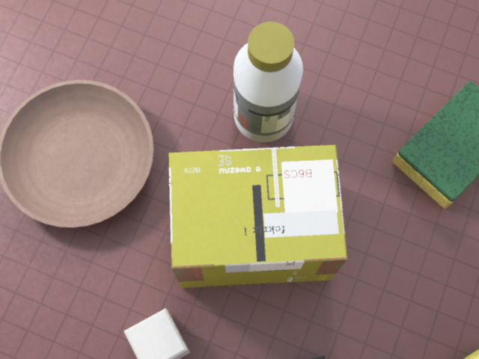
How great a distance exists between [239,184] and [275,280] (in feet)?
0.305

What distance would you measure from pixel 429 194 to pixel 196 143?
186 millimetres

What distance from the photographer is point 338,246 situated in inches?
17.89

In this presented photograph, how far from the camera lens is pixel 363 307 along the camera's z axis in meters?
0.526

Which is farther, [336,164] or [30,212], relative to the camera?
[30,212]

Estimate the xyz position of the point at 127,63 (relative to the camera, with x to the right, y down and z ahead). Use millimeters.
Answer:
(-92, -96, 584)

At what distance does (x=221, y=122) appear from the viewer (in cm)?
56.9

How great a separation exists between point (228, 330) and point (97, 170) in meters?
0.160

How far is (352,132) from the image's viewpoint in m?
0.567

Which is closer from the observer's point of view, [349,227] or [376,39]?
[349,227]

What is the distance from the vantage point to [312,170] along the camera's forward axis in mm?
469

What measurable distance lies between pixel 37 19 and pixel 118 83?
92 mm

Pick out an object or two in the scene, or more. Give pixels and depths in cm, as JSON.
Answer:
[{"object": "bowl", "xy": [75, 153], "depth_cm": 55.6}, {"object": "bottle", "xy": [266, 83], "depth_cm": 47.3}]

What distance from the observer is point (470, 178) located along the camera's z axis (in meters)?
0.530

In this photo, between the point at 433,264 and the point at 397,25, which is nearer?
the point at 433,264

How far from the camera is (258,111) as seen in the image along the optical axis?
1.656 feet

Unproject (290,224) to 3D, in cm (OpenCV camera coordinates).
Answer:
(3.3, 2.9, 45.9)

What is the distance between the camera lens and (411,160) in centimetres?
53.3
